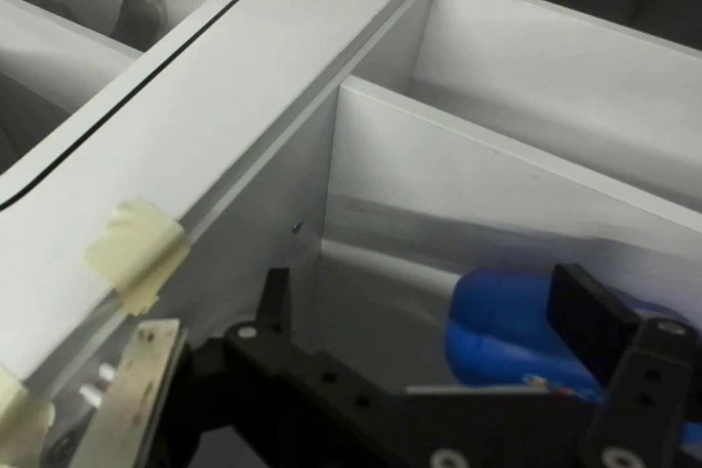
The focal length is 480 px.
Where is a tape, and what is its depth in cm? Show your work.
Pixel: (136, 254)
Endpoints: (112, 287), (164, 213)
Span in pixels = sqrt((164 - 112)^2 + (287 - 213)^2) = 90 px
Actual span ≈ 2.5 cm
Distance = focal length * actual span / span in pixels = 480 * 2.5 / 90 = 13.3 cm
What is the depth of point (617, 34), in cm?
24.1
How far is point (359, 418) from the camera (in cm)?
8.1
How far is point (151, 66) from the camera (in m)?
0.175
